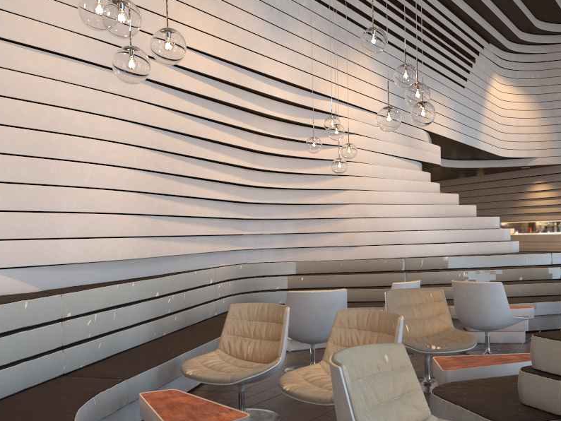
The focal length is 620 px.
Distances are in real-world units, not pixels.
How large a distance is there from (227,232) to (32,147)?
2962mm

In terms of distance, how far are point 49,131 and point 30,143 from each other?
21 centimetres

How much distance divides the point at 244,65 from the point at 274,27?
73cm

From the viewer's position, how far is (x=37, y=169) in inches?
164

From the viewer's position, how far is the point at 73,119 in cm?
444

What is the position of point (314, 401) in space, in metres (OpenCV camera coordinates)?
(0.19, 1.03, 3.31)

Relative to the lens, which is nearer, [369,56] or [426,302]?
[426,302]

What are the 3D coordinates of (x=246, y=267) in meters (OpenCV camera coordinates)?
(-0.41, 0.69, 7.52)

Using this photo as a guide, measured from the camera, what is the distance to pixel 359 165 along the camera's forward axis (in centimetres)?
811

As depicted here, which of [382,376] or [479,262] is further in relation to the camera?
[479,262]

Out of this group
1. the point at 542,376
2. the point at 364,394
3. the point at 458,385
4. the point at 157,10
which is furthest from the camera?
the point at 157,10

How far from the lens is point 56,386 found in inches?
146

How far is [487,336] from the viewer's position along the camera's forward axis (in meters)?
6.06

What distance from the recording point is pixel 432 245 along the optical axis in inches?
327

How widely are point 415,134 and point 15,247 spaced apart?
7061 mm

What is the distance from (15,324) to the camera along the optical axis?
354 centimetres

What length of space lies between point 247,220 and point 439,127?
484 cm

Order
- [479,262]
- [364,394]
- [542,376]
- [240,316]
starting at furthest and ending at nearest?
[479,262]
[240,316]
[542,376]
[364,394]

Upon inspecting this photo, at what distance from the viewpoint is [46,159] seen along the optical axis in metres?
4.24

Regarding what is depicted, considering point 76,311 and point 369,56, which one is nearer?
point 76,311

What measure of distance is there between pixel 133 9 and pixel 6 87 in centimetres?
168

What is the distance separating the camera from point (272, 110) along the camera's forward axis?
676 cm

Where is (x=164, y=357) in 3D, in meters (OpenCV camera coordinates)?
(-0.85, 1.08, 4.51)
